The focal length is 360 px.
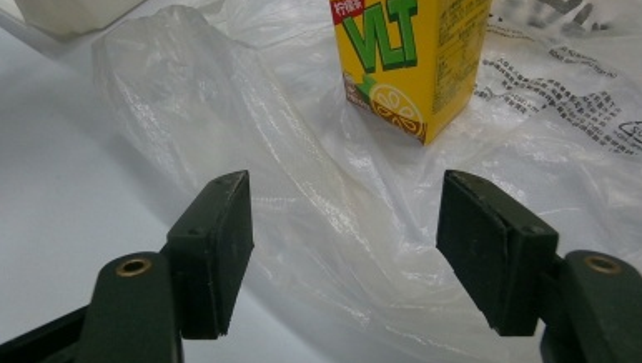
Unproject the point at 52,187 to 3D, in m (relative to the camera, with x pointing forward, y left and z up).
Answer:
(0.240, 0.178, -0.004)

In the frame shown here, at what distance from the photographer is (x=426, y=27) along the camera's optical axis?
144 millimetres

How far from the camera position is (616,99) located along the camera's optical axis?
0.615ft

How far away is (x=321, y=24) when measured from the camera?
271 mm

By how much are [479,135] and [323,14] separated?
0.511ft

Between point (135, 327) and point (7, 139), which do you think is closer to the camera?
point (135, 327)

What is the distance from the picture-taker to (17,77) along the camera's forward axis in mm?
335

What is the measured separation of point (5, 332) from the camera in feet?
0.60

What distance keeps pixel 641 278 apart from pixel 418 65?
120mm

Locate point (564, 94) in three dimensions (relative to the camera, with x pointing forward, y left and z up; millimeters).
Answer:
(197, -135, 48)

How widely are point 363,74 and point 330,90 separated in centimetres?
4.4

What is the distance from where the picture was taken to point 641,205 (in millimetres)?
153

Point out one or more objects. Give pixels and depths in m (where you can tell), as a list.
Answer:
- yellow drink carton (409, 54): 0.160 m
- crumpled clear plastic bag (248, 112)

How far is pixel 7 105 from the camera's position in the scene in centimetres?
31.0

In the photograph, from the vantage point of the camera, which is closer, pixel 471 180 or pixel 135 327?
pixel 135 327

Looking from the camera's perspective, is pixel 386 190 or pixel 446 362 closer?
pixel 446 362

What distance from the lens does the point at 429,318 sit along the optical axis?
0.15 metres

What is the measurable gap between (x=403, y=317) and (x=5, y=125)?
33.8cm
